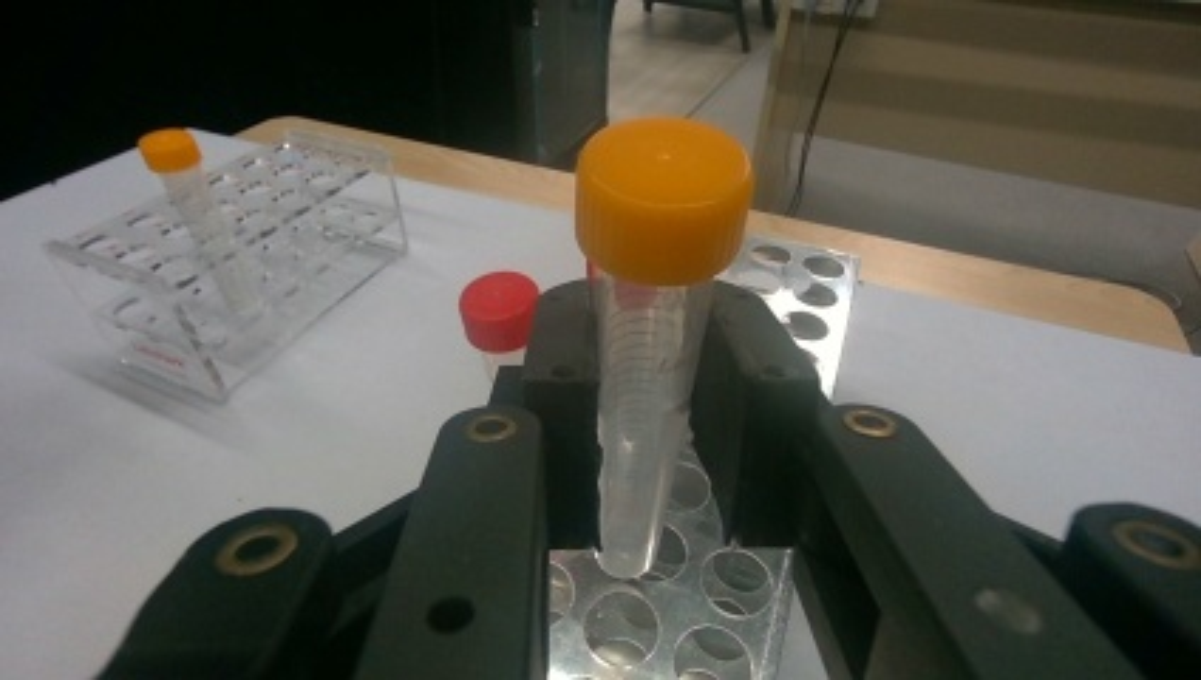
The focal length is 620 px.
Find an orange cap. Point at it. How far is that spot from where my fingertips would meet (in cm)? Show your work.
Where the fingertips would meet: at (648, 375), depth ≈ 11.2 cm
Orange cap: at (664, 177), depth ≈ 6.4 cm
Ahead = object depth − fingertip depth = 6.4 − 11.2 = -4.8 cm
Right of the fingertips ≈ -0.2 cm
Down from the fingertips ≈ -2.3 cm
Straight-line distance = √(ahead² + right² + down²) = √((-4.8)² + (-0.2)² + (-2.3)²) = 5.3 cm
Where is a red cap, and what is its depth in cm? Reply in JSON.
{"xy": [497, 298], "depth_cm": 15.6}
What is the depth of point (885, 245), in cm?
46.8
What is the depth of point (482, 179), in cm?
54.5
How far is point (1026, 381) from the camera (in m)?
0.329
